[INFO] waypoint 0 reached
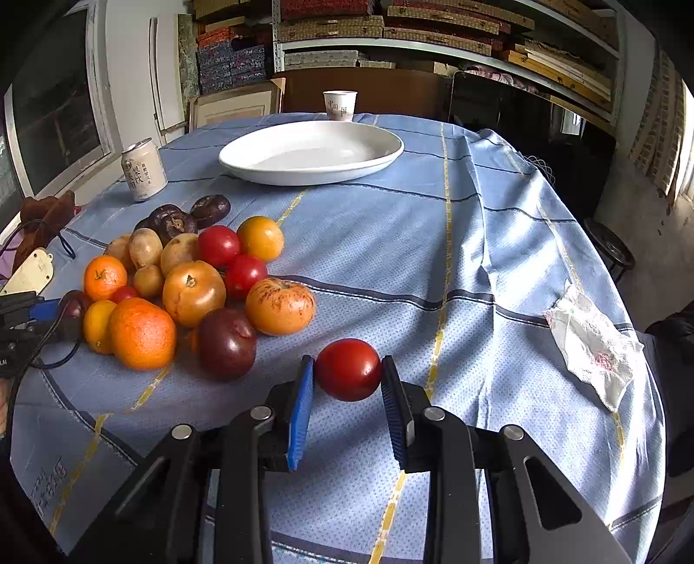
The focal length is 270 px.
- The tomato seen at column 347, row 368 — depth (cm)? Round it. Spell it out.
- Eleven centimetres
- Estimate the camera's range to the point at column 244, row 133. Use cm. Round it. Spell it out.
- Fifty-one centimetres
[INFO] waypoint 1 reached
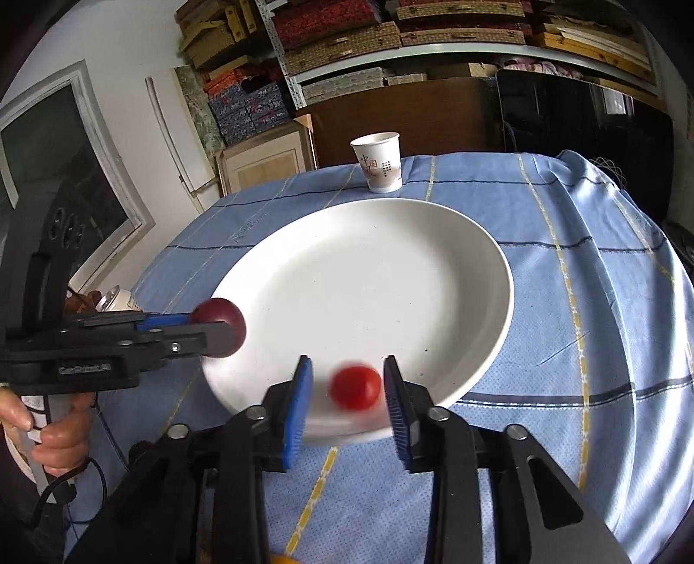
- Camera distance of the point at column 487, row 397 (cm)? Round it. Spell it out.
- Fourteen centimetres
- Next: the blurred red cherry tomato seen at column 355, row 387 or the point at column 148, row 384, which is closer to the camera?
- The blurred red cherry tomato seen at column 355, row 387
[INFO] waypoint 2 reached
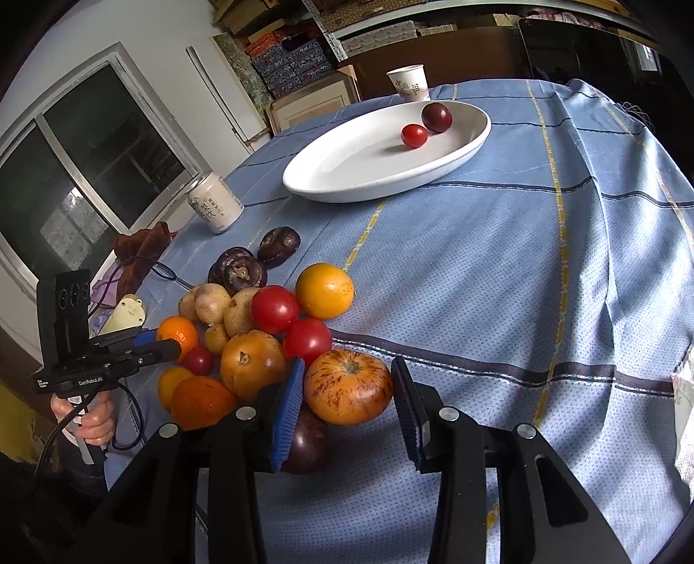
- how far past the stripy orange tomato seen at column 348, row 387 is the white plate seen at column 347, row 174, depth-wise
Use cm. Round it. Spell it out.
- Nineteen centimetres
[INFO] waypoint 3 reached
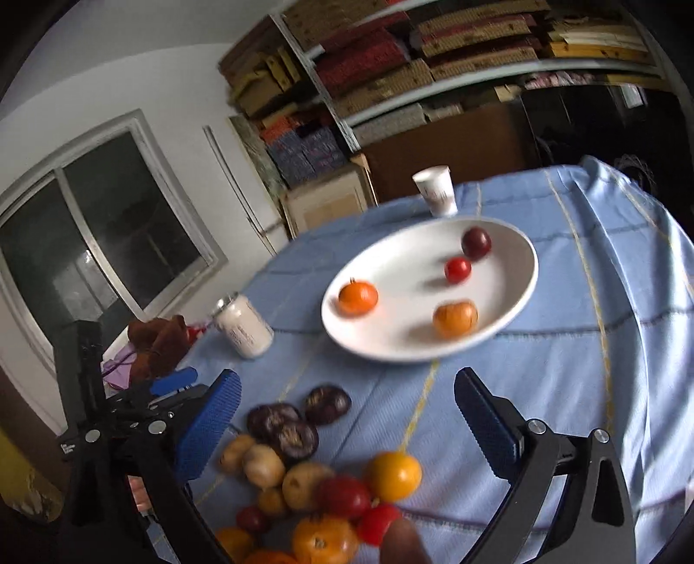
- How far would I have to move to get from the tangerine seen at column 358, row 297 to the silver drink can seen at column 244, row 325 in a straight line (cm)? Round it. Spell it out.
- Seventeen centimetres
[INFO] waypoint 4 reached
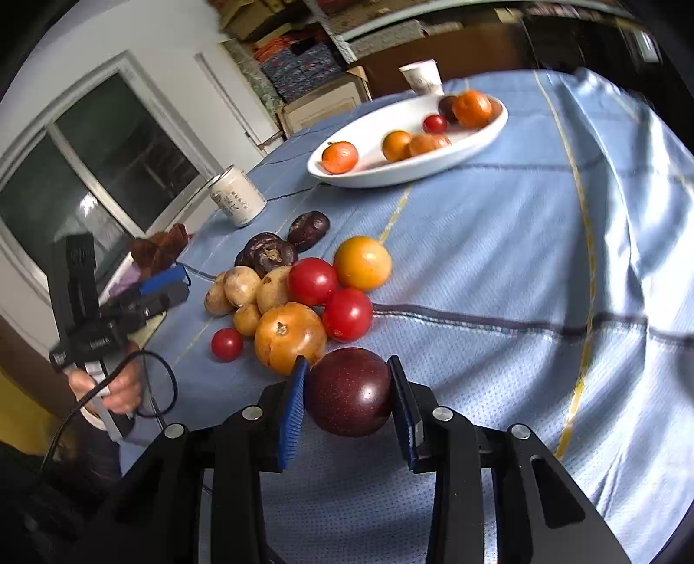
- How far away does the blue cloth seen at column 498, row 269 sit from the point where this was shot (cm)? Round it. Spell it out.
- Fourteen centimetres
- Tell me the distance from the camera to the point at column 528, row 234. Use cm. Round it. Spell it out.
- Fifteen centimetres
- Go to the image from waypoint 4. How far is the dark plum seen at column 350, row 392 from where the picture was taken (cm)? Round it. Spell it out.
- Ten centimetres
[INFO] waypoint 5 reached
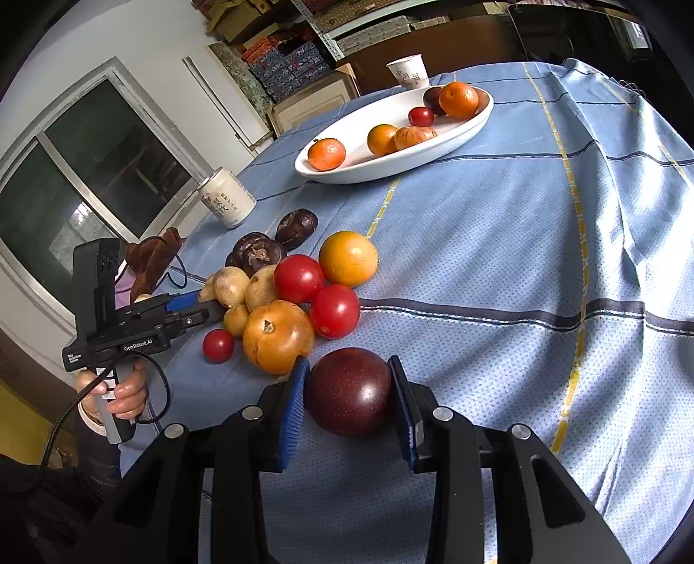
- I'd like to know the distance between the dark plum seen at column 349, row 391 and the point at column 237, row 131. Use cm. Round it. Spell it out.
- One hundred seventy-six centimetres
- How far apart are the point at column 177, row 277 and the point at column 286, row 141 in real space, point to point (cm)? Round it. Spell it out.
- Forty-six centimetres
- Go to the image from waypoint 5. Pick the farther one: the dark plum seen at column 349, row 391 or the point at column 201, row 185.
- The point at column 201, row 185
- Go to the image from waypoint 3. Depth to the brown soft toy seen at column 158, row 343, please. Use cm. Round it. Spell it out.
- Sixty-eight centimetres
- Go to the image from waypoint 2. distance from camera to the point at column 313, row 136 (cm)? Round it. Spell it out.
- Fifty-three centimetres
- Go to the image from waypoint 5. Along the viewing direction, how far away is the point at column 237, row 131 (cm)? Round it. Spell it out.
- One hundred thirty-two centimetres
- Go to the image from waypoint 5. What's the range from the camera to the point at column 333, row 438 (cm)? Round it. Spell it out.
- Twelve centimetres
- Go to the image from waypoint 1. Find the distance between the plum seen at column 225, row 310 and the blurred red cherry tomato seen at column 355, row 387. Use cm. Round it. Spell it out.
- Nine centimetres
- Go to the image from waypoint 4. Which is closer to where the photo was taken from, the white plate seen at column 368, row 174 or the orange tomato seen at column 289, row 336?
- The orange tomato
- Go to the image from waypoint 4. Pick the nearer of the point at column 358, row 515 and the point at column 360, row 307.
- The point at column 358, row 515
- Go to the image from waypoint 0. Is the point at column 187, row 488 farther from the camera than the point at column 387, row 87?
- No
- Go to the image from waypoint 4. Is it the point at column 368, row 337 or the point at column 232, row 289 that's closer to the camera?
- The point at column 368, row 337
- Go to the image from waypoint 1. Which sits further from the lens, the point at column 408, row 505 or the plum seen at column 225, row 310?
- The plum seen at column 225, row 310
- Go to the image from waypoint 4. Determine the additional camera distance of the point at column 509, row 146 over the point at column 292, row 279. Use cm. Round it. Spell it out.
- Five centimetres
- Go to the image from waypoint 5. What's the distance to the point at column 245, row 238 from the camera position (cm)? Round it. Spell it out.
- Twenty-five centimetres
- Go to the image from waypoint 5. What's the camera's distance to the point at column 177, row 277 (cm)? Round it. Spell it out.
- Forty-two centimetres
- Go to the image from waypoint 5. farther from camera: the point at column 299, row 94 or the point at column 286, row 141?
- The point at column 299, row 94
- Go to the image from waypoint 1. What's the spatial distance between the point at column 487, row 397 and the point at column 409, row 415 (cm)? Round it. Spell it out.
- Ten centimetres
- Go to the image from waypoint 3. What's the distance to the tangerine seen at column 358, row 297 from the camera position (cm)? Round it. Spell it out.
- Thirty-one centimetres
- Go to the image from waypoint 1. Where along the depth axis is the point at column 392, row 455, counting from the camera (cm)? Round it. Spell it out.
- Fourteen centimetres
